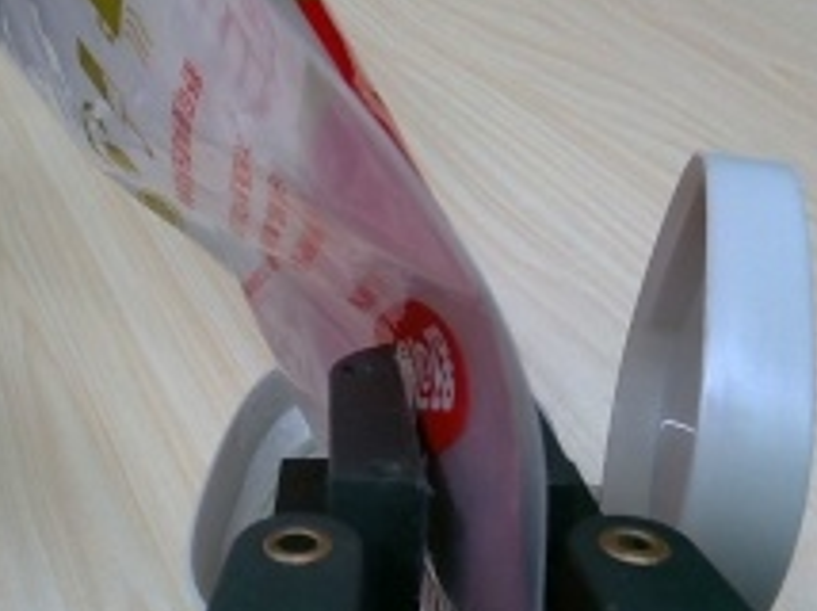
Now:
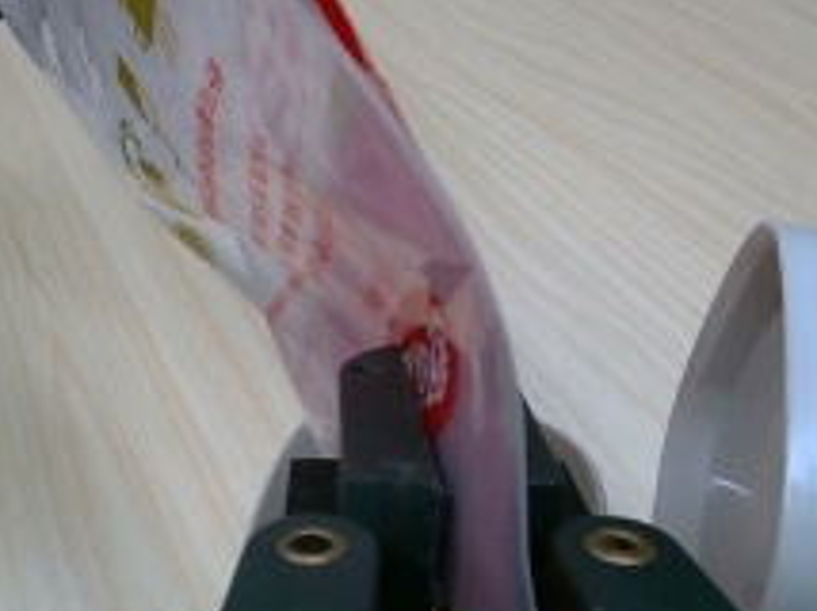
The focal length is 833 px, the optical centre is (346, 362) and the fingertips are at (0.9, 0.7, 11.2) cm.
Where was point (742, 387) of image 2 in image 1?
[688, 328]
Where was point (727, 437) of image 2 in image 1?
[676, 378]
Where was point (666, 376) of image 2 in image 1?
[622, 327]
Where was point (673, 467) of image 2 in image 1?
[625, 414]
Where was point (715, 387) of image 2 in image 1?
[663, 330]
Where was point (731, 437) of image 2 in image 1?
[679, 378]
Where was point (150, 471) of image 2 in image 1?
[121, 445]
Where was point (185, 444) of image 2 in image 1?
[155, 418]
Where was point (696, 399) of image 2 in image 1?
[645, 342]
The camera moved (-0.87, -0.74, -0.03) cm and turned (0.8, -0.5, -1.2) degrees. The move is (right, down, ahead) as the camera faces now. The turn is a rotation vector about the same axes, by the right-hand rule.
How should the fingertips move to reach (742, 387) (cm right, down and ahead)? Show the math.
Match in image 1: (688, 328)
Lens distortion: small
Corrected for the turn = (688, 328) rotated by (-0.8, 0.5, 1.2) degrees = (697, 347)
Shift in x = 697 - 742 = -45 px
Pixels from centre = 697 - 346 = 351 px
Depth = (focal length · move right - pixels from centre · move ahead) / shift = (833 · (-0.87) - 351 · (-0.03)) / (-45) = (-724.71 - (-10.53)) / (-45) = -714.18 / (-45) = 15.9 cm
Right of the camera = (x - centre x) · depth / focal length = (742 - 346) · 15.9 / 833 = 7.6 cm
Down from the camera = (y - centre y) · depth / focal length = (387 - 362) · 15.9 / 833 = 0.5 cm
Offset = (right, down, depth) - fingertips = (7.6, 0.5, 15.9) - (0.9, 0.7, 11.2) = (6.7, -0.2, 4.7) cm
Between the fingers? no
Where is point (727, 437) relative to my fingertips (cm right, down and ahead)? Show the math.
Match in image 1: (676, 378)
Lens distortion: small
Corrected for the turn = (676, 378) rotated by (-0.8, 0.5, 1.2) degrees = (684, 397)
Shift in x = 684 - 727 = -43 px
Pixels from centre = 684 - 346 = 338 px
Depth = (focal length · move right - pixels from centre · move ahead) / shift = (833 · (-0.87) - 338 · (-0.03)) / (-43) = (-724.71 - (-10.14)) / (-43) = -714.57 / (-43) = 16.6 cm
Right of the camera = (x - centre x) · depth / focal length = (727 - 346) · 16.6 / 833 = 7.6 cm
Down from the camera = (y - centre y) · depth / focal length = (437 - 362) · 16.6 / 833 = 1.5 cm
Offset = (right, down, depth) - fingertips = (7.6, 1.5, 16.6) - (0.9, 0.7, 11.2) = (6.7, 0.8, 5.4) cm
Between the fingers? no
